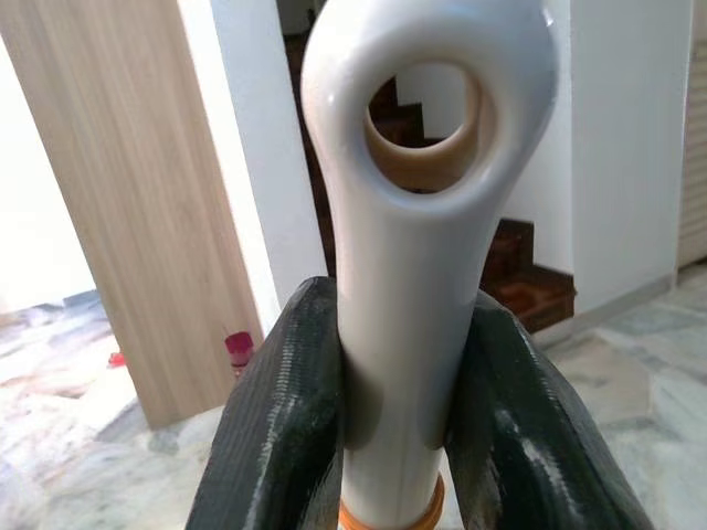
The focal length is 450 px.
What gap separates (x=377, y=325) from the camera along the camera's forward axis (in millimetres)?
64

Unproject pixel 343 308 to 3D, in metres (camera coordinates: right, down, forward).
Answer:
(-0.002, 0.007, 0.066)

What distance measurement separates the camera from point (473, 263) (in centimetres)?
6.0

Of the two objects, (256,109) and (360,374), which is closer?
(360,374)

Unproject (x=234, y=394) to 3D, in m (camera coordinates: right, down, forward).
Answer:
(-0.019, 0.020, 0.069)

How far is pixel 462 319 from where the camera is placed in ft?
0.206

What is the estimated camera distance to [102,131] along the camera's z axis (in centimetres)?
120.2

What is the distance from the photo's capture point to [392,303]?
6.1 cm

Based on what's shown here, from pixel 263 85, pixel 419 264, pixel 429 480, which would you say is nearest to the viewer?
pixel 419 264

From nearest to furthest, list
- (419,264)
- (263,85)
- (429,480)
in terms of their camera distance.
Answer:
(419,264) → (429,480) → (263,85)

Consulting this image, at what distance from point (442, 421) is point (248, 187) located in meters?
0.992

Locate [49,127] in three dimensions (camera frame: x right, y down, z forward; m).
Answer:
(-0.792, -0.348, 1.155)

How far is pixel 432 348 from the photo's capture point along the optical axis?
0.211ft

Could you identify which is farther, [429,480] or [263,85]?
[263,85]

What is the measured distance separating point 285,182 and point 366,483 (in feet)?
3.133

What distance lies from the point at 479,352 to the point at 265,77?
0.999 m

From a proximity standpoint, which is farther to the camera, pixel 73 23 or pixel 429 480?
pixel 73 23

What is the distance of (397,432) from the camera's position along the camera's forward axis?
73 mm

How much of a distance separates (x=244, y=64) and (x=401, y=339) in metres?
1.000

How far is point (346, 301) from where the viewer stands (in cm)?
6.5

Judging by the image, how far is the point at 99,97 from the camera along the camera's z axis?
1183 millimetres

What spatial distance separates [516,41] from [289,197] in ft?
3.171
